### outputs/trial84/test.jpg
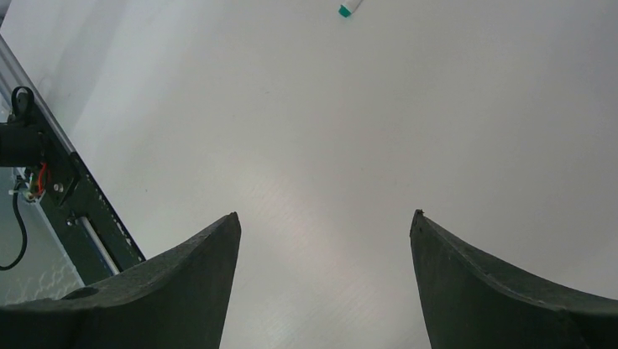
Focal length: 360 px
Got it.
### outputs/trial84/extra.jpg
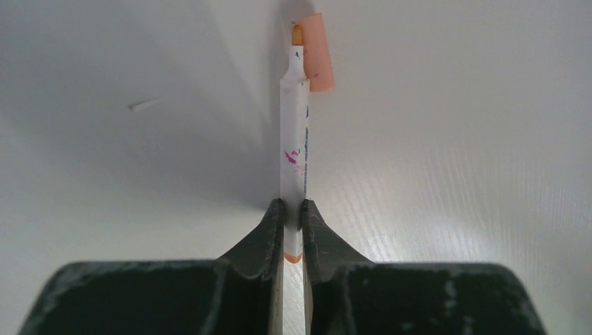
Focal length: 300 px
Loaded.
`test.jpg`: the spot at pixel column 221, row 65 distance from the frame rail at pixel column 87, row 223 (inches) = 12.6
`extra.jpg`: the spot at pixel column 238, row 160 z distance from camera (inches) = 5.2
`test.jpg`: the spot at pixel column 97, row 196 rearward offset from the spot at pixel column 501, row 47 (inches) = 9.8
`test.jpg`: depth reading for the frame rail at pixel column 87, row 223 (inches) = 21.2
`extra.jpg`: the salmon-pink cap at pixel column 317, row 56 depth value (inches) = 4.8
